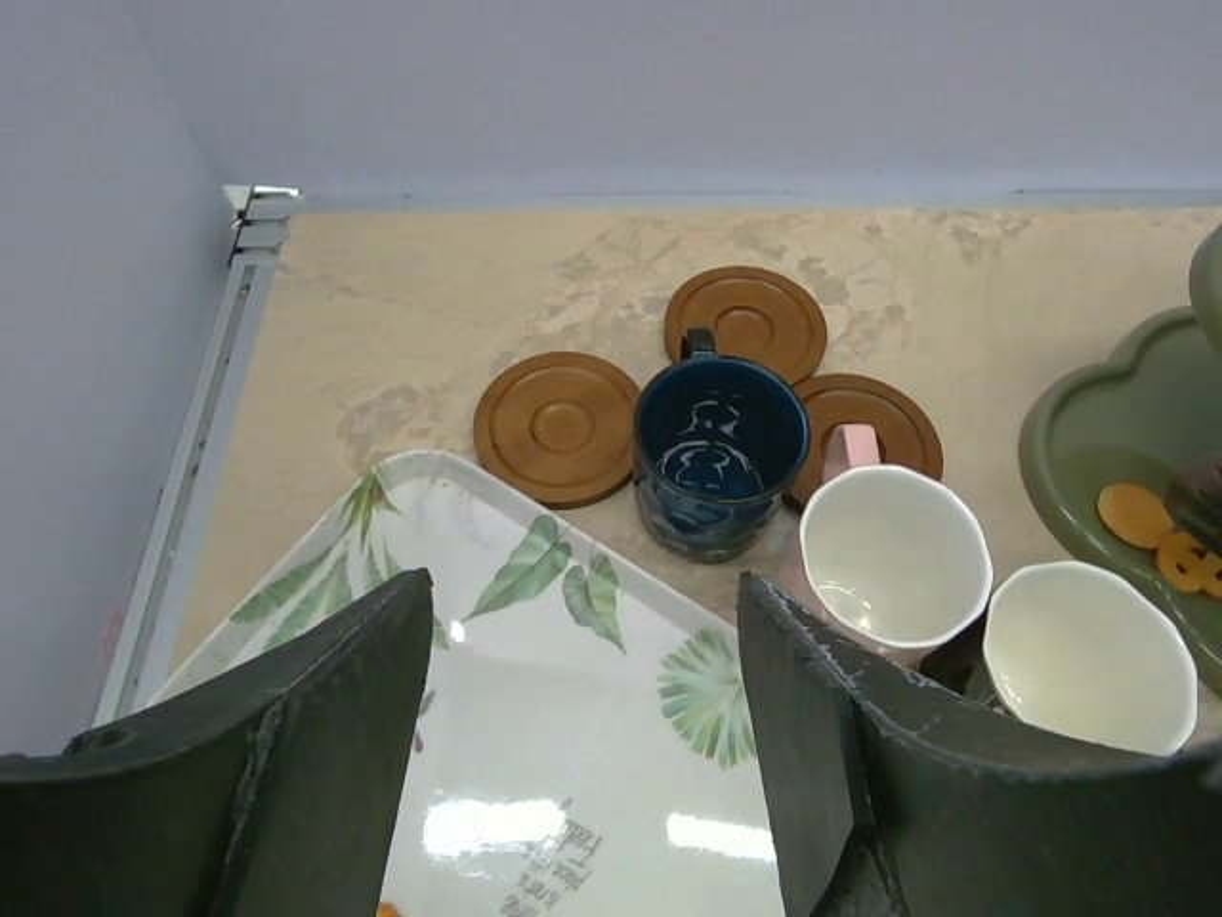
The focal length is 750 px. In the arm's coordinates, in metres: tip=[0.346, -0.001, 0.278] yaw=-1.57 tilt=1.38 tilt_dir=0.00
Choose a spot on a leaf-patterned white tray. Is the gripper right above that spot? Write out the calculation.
Leaf-patterned white tray: pixel (583, 774)
Where the gripper would land: (605, 780)
Gap right in the image ≈ -0.011 m
Gap up in the image ≈ 0.003 m
Image right, in the arm's axes = (cos(yaw), sin(yaw)) = (cos(-1.57), sin(-1.57)) = (0.001, -1.000)
Image up, in the arm's axes = (-sin(yaw), cos(yaw)) = (1.000, 0.001)
Move = gap right × image right + gap up × image up = -0.011 × (0.001, -1.000) + 0.003 × (1.000, 0.001) = (0.003, 0.011) m
New position = tip + move = (0.346, -0.001) + (0.003, 0.011) = (0.349, 0.010) m
Distance to move = √(0.003² + 0.011²) = 0.011 m
Lined up (within 0.02 m)? 0.011 < 0.02, so yes
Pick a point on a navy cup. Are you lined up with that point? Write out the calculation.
Navy cup: pixel (718, 425)
Where the gripper would land: (605, 780)
Gap right in the image ≈ 0.063 m
Gap up in the image ≈ 0.182 m
Image right, in the arm's axes = (cos(yaw), sin(yaw)) = (cos(-1.57), sin(-1.57)) = (0.001, -1.000)
Image up, in the arm's axes = (-sin(yaw), cos(yaw)) = (1.000, 0.001)
Move = gap right × image right + gap up × image up = 0.063 × (0.001, -1.000) + 0.182 × (1.000, 0.001) = (0.182, -0.063) m
New position = tip + move = (0.346, -0.001) + (0.182, -0.063) = (0.528, -0.064) m
Distance to move = √(0.182² + (-0.063)²) = 0.193 m
Lined up (within 0.02 m)? 0.193 ≥ 0.02, so no
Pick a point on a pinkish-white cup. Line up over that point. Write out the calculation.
Pinkish-white cup: pixel (888, 562)
Where the gripper would land: (605, 780)
Gap right in the image ≈ 0.135 m
Gap up in the image ≈ 0.086 m
Image right, in the arm's axes = (cos(yaw), sin(yaw)) = (cos(-1.57), sin(-1.57)) = (0.001, -1.000)
Image up, in the arm's axes = (-sin(yaw), cos(yaw)) = (1.000, 0.001)
Move = gap right × image right + gap up × image up = 0.135 × (0.001, -1.000) + 0.086 × (1.000, 0.001) = (0.086, -0.135) m
New position = tip + move = (0.346, -0.001) + (0.086, -0.135) = (0.432, -0.136) m
Distance to move = √(0.086² + (-0.135)²) = 0.160 m
Lined up to begin with (within 0.02 m)? 0.160 ≥ 0.02, so no
